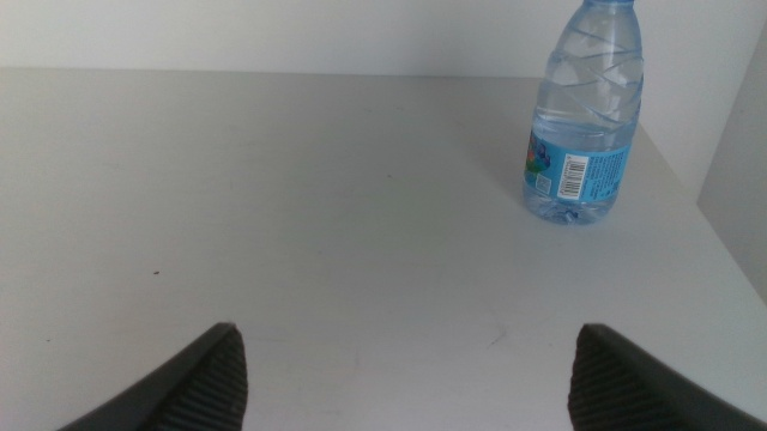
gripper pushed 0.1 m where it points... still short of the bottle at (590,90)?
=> Yes
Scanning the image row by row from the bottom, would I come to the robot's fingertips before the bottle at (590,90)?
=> Yes
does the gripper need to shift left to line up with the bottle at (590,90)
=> No
